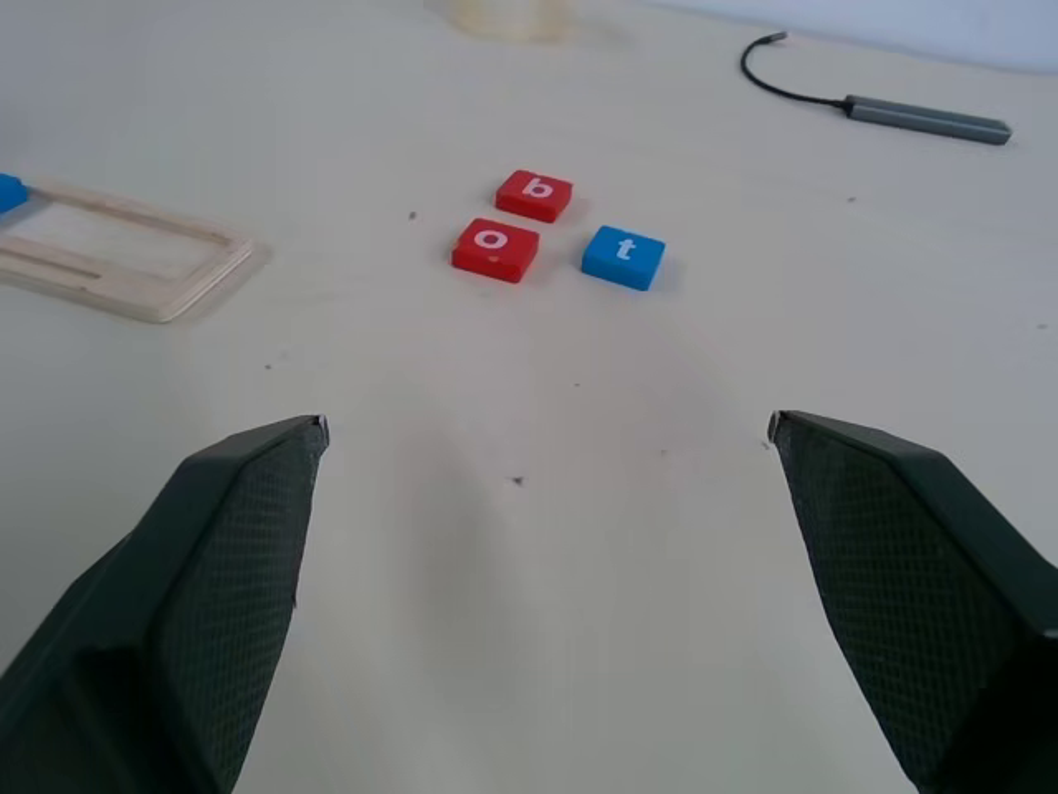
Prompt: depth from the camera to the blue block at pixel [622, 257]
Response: approx. 11.1 inches

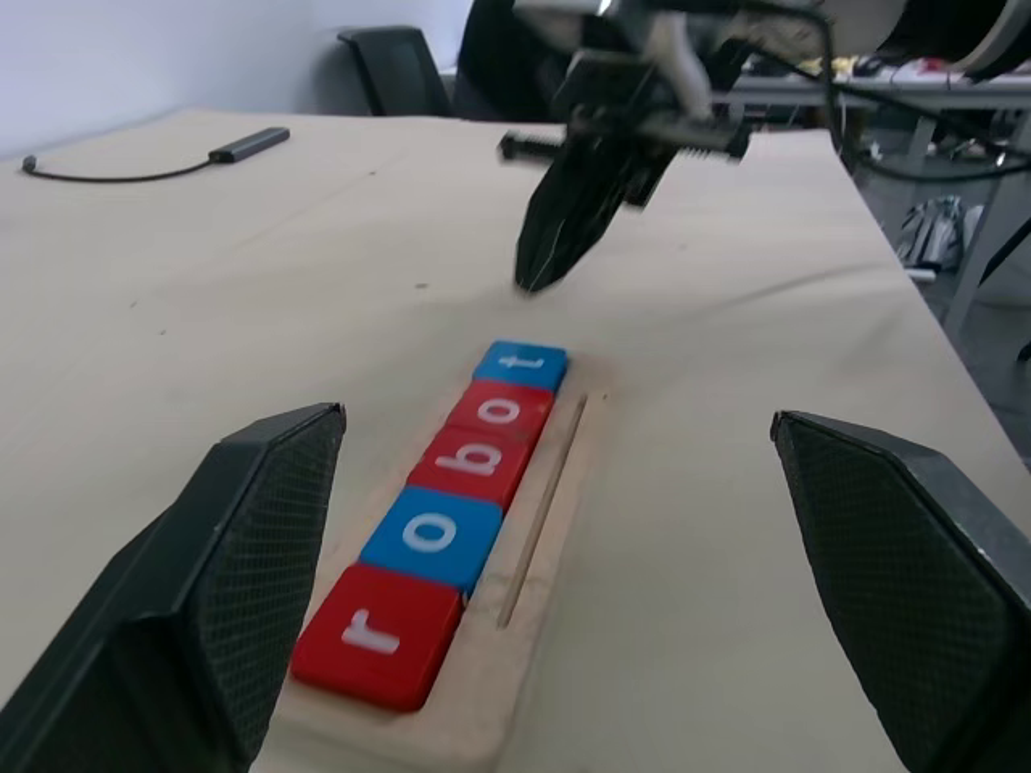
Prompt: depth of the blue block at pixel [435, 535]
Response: approx. 7.2 inches

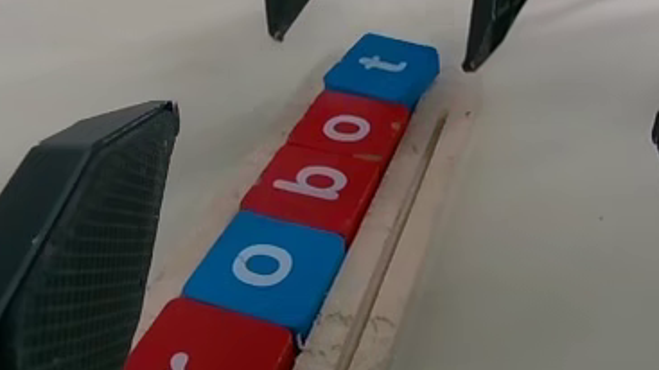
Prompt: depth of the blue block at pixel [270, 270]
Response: approx. 7.1 inches

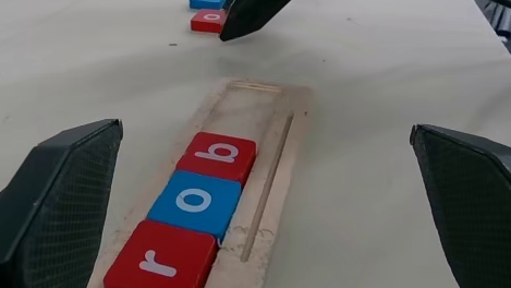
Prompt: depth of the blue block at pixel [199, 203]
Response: approx. 7.4 inches

